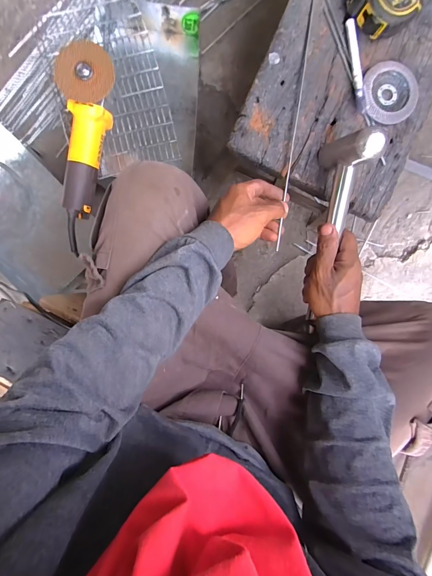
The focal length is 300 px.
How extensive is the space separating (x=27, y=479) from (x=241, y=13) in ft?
3.402

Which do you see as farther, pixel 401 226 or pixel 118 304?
pixel 401 226

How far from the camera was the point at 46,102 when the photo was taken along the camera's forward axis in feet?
2.531

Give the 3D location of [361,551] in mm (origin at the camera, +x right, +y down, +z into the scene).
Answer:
(132, 238, 272)

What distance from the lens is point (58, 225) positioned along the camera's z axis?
0.700 metres

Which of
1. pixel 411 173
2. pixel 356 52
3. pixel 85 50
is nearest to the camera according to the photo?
pixel 356 52

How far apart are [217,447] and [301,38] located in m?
0.548

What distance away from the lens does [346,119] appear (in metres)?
0.411

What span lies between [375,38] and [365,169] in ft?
0.552

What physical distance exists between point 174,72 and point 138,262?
0.577 meters

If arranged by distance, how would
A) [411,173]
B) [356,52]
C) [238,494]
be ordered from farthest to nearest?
[411,173] → [356,52] → [238,494]

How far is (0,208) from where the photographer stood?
0.679 meters

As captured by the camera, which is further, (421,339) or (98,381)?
(421,339)

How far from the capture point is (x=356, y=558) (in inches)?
10.70

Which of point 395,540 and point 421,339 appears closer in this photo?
point 395,540

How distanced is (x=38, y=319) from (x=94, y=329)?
28.5 cm

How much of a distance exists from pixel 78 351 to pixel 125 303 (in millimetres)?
61

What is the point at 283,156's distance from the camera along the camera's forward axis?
0.408 m

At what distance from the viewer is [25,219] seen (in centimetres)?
67.9

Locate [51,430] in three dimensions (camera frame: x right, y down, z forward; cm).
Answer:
(-12.1, 10.5, 22.5)

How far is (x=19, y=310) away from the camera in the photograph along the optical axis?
0.497 m

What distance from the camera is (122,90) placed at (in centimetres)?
60.5

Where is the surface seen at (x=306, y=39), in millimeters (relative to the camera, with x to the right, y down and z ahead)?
(123, -339, 395)
